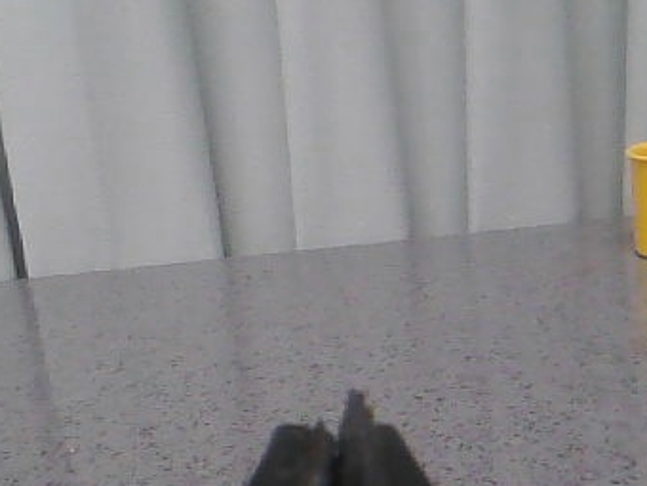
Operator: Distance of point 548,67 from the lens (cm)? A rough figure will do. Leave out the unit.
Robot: 69
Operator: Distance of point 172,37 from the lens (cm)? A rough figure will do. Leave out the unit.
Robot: 68
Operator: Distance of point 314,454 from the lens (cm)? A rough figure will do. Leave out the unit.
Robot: 11
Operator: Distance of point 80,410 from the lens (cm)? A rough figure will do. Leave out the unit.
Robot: 46
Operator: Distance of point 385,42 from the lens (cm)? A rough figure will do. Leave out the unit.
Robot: 69
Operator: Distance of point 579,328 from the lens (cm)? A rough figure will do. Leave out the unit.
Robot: 49
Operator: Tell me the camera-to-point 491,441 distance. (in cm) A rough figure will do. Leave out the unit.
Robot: 38
